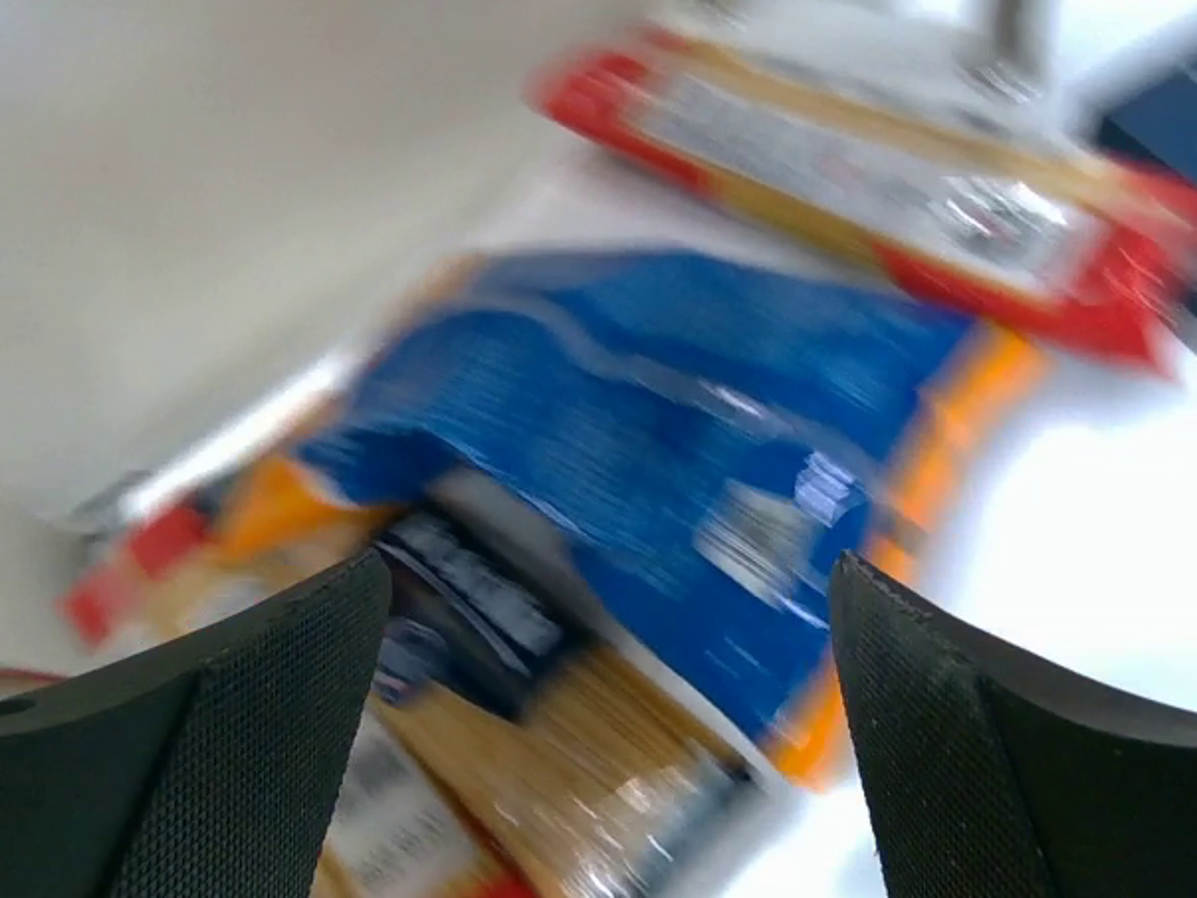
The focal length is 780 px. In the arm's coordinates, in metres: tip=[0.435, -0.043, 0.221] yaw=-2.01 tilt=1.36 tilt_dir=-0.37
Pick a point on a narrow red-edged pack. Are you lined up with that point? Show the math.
Narrow red-edged pack: pixel (892, 173)
Spot straight below the gripper: (696, 653)
Error right in the image: about 0.076 m
Error up in the image: about 0.182 m
Image right, in the arm's axes = (cos(yaw), sin(yaw)) = (cos(-2.01), sin(-2.01)) = (-0.425, -0.905)
Image up, in the arm's axes = (-sin(yaw), cos(yaw)) = (0.905, -0.425)
Move = error right * image right + error up * image up = 0.076 * (-0.425, -0.905) + 0.182 * (0.905, -0.425) = (0.132, -0.146) m
Target = tip + move = (0.435, -0.043) + (0.132, -0.146) = (0.567, -0.189) m
Distance to move = sqrt(0.132^2 + (-0.146)^2) = 0.197 m
Lined up (within 0.02 m)? 0.197 >= 0.02, so no
